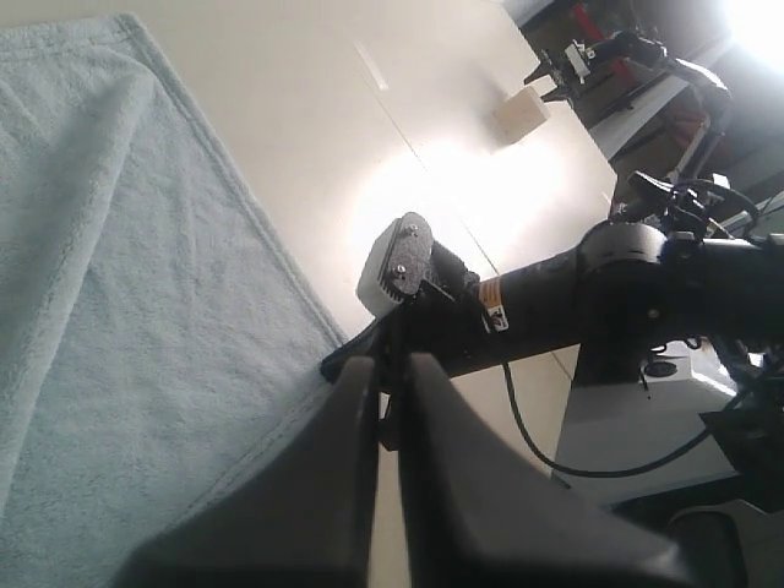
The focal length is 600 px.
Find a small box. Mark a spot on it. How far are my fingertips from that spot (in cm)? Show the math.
Where the fingertips would meet: at (398, 427), depth ≈ 12.0 cm
Small box: at (518, 115), depth ≈ 119.4 cm
Forward = object depth - fingertip depth = 119.4 - 12.0 = 107.4 cm
Right of the fingertips ≈ 25.3 cm
Down from the fingertips ≈ -33.0 cm
Distance = sqrt(forward^2 + right^2 + down^2) = sqrt(107.4^2 + 25.3^2 + (-33.0)^2) = 115.2 cm
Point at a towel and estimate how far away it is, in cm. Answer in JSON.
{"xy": [110, 306], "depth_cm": 35.9}
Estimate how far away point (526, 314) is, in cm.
35.5
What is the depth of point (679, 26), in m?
2.85
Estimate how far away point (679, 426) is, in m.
1.26
